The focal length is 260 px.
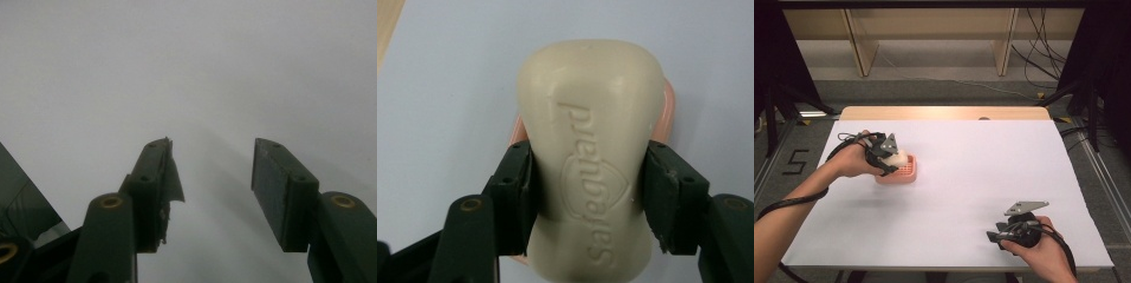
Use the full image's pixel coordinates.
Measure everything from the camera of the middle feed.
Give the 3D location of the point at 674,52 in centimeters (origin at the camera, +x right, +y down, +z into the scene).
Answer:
(7.0, -5.7, 16.4)

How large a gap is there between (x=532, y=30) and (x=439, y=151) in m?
0.12

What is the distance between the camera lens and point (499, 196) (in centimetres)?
6.8

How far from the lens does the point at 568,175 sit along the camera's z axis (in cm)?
7.8

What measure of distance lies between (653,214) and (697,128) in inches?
3.76

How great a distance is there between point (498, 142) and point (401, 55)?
0.453ft

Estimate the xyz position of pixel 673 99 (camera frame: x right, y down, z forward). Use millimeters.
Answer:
(54, -21, 129)

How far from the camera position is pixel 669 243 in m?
0.07

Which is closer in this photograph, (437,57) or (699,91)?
(699,91)

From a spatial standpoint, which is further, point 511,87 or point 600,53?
point 511,87

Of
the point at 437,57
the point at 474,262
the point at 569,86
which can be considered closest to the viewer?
the point at 474,262

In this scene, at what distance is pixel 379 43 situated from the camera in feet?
0.89

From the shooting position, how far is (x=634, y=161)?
0.08m

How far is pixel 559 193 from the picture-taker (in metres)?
0.08

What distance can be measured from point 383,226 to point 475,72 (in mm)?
151

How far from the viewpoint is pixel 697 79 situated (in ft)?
0.52

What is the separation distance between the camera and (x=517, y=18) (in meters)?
0.20
